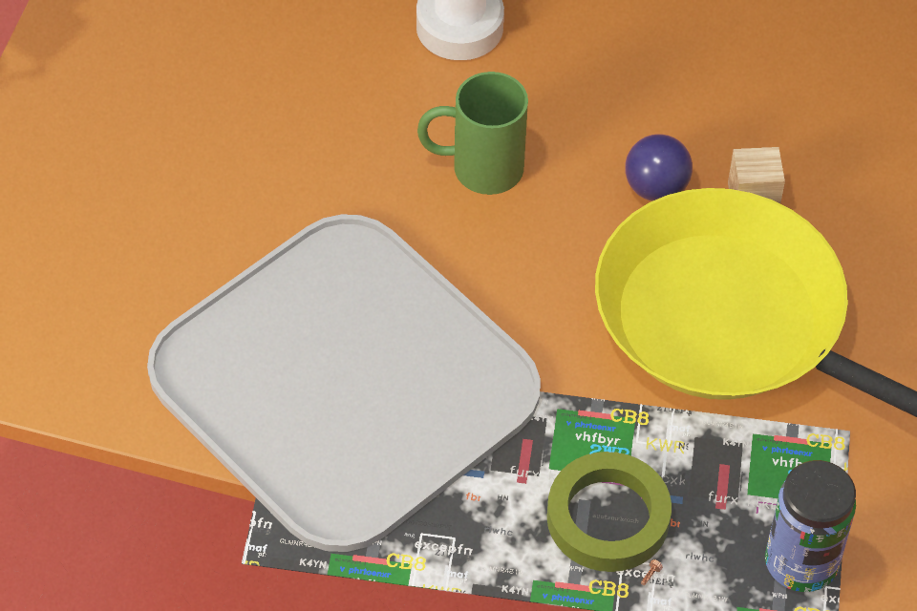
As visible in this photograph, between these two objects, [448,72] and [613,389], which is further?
[448,72]

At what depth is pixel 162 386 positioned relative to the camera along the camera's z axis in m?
2.425

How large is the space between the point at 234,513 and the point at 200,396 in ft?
2.416

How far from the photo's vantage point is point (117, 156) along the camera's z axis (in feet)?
8.479

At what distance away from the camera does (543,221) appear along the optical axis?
2546 mm

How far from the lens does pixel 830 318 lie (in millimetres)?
2452

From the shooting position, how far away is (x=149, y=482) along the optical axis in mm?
3158

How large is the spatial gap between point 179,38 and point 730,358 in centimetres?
67.5

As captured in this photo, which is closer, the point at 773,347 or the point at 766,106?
the point at 773,347

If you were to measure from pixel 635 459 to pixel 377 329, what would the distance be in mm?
286

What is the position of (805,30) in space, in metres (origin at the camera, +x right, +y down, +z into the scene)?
(0.362, -0.288, 2.692)

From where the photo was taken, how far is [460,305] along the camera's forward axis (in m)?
2.483

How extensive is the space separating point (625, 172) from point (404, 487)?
408 mm

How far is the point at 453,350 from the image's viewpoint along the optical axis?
245.3 centimetres

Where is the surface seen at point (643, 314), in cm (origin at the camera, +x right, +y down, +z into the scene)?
(17.8, 0.9, 248.1)

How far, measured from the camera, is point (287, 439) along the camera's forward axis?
7.855ft

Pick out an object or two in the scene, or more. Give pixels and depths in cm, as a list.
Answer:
- ball (658, 166): 251.1 cm

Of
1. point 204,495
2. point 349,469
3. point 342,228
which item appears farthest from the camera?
point 204,495
